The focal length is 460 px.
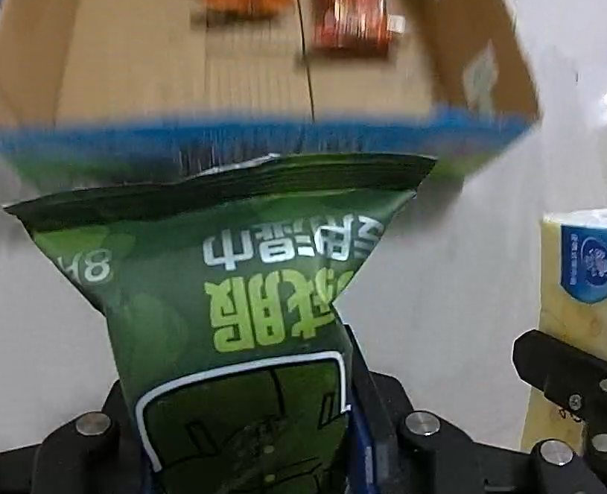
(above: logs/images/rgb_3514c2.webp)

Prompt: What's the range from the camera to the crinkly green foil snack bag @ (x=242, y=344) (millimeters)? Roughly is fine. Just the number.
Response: 71

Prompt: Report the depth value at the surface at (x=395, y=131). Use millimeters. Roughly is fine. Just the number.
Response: 243

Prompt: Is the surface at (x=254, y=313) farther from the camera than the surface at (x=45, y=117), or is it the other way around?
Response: surface at (x=45, y=117)

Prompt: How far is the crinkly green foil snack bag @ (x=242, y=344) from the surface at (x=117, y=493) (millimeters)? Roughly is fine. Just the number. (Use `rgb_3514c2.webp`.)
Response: 34

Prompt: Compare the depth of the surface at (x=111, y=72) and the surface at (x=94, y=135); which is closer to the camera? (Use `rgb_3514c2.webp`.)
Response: surface at (x=94, y=135)

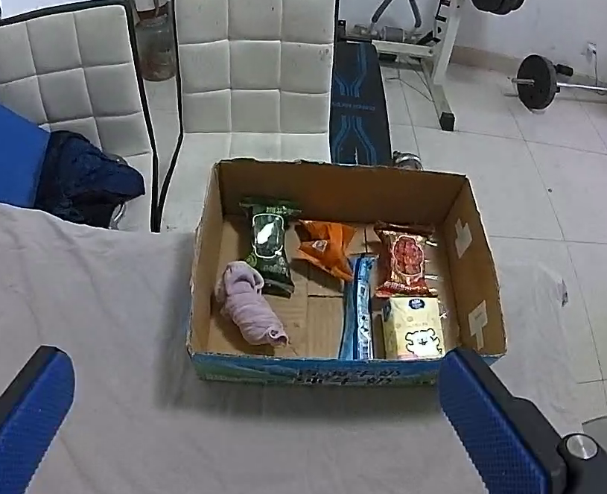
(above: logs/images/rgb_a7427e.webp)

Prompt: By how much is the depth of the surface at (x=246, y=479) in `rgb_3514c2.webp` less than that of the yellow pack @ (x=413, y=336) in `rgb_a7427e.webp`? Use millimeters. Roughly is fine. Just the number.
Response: 405

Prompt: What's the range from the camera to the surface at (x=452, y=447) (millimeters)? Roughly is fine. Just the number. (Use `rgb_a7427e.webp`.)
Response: 462

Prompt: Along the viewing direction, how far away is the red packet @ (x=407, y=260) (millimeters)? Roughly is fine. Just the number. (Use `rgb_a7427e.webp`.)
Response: 555

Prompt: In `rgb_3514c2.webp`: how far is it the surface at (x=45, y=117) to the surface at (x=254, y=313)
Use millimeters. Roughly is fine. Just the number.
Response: 289

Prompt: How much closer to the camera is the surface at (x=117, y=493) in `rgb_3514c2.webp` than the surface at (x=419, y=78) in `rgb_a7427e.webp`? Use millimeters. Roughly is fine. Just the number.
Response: 1927

